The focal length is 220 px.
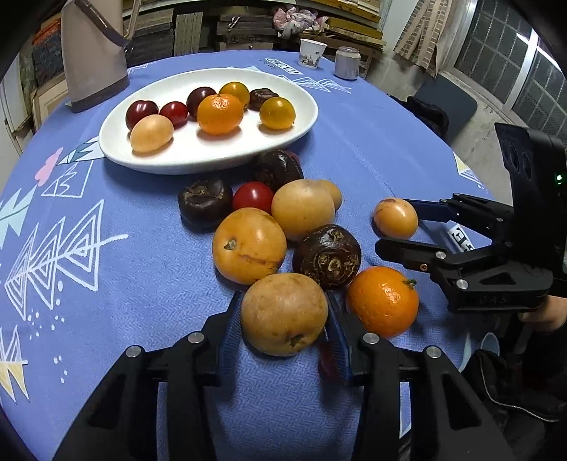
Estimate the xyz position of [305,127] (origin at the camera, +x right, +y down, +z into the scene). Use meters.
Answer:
(0.019, -0.104, 0.180)

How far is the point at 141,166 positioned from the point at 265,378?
165 millimetres

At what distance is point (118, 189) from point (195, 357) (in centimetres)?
17.5

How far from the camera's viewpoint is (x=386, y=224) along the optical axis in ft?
0.535

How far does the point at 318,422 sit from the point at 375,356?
70 millimetres

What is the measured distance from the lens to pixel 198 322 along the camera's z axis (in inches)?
4.59

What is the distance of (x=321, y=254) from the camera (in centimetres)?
11.9

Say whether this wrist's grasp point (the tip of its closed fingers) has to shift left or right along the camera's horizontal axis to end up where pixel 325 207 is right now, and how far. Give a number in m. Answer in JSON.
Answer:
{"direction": "right", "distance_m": 0.025}

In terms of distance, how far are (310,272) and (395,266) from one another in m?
0.084

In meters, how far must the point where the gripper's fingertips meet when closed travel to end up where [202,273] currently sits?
0.055

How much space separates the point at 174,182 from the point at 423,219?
0.762 ft

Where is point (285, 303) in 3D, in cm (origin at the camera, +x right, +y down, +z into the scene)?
(0.0, 2.6, 8.9)

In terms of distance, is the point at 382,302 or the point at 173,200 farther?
the point at 173,200

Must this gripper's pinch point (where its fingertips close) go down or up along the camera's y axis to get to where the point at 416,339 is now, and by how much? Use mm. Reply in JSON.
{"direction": "down", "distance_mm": 36}

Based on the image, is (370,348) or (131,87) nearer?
(370,348)

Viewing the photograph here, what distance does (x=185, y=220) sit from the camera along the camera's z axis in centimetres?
15.1

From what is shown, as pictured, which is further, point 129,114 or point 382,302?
point 129,114

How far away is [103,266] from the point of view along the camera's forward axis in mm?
118

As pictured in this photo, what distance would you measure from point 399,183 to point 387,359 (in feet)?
0.707

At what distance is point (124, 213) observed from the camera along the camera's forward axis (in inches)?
5.65

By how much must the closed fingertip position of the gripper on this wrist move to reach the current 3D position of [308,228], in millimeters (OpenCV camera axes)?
(15, -43, 0)

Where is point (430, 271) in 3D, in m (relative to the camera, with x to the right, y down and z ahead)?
(0.091, 0.019, 0.114)

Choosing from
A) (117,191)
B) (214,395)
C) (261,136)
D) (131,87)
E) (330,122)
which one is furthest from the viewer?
(131,87)

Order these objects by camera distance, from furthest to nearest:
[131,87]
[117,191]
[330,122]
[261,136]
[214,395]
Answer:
[131,87] > [330,122] > [261,136] > [117,191] > [214,395]

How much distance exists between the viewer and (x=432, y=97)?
91.7cm

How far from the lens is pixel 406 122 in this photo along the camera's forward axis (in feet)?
1.141

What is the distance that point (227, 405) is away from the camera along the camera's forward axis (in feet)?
0.303
